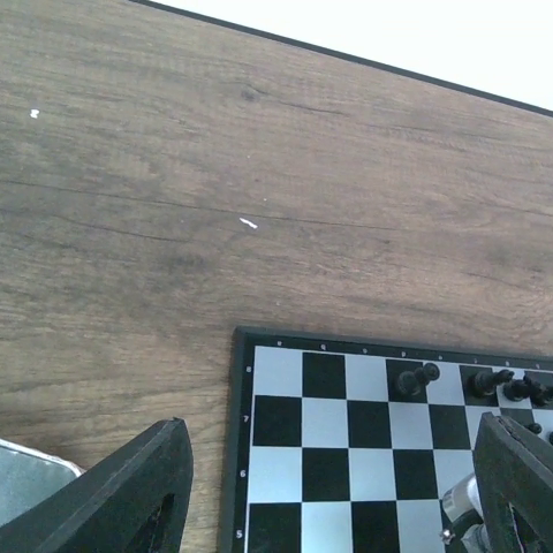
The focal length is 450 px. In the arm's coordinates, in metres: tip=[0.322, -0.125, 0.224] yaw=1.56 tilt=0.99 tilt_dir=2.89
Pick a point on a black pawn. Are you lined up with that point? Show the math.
Black pawn: pixel (484, 383)
Where the gripper would land if it went straight down: (217, 501)
Error right in the image ≈ 0.187 m
Error up in the image ≈ 0.082 m
Image right, in the arm's axes = (cos(yaw), sin(yaw)) = (cos(1.56), sin(1.56)) = (0.011, 1.000)
Image up, in the arm's axes = (-sin(yaw), cos(yaw)) = (-1.000, 0.011)
Move = error right × image right + error up × image up = 0.187 × (0.011, 1.000) + 0.082 × (-1.000, 0.011) = (-0.080, 0.188) m
Goal = tip + move = (0.322, -0.125) + (-0.080, 0.188) = (0.242, 0.063) m
Distance to move = √((-0.080)² + 0.188²) = 0.204 m
Lined up (within 0.02 m)? 0.204 ≥ 0.02, so no
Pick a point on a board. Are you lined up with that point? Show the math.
Board: pixel (341, 463)
Where the gripper would land if it went straight down: (217, 501)
Error right in the image ≈ 0.075 m
Error up in the image ≈ 0.023 m
Image right, in the arm's axes = (cos(yaw), sin(yaw)) = (cos(1.56), sin(1.56)) = (0.011, 1.000)
Image up, in the arm's axes = (-sin(yaw), cos(yaw)) = (-1.000, 0.011)
Move = error right × image right + error up × image up = 0.075 × (0.011, 1.000) + 0.023 × (-1.000, 0.011) = (-0.022, 0.075) m
Goal = tip + move = (0.322, -0.125) + (-0.022, 0.075) = (0.300, -0.050) m
Distance to move = √((-0.022)² + 0.075²) = 0.078 m
Lined up (within 0.02 m)? 0.078 ≥ 0.02, so no
